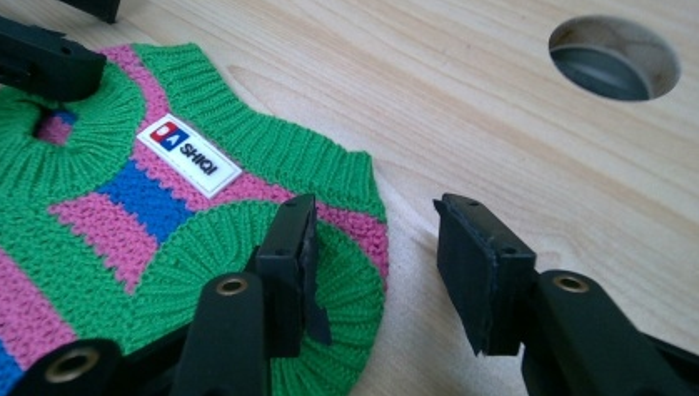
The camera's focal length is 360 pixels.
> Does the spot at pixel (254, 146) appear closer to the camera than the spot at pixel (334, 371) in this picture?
no
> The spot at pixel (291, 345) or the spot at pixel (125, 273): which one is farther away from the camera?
the spot at pixel (125, 273)
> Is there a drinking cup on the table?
No, there isn't one.
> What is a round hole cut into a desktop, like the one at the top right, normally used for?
It is normally used for passing cables through the desk.
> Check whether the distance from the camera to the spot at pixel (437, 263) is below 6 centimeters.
no
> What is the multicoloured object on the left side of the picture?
A knitted garment
